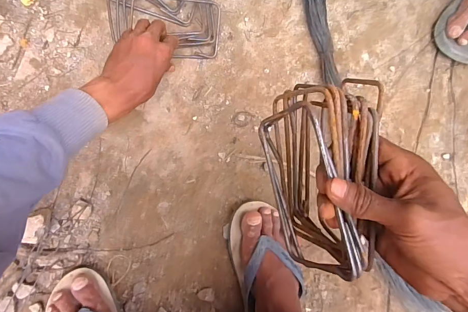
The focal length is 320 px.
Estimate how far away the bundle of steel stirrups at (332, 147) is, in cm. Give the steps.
Edge pixels: (354, 78), (344, 281)
Physical size ≈ 19.4 cm
Size in pixels = √((354 - 344)² + (281 - 78)²) = 203 px
Distance from the camera = focal length × physical size / size in pixels = 320 × 19.4 / 203 = 30.6 cm
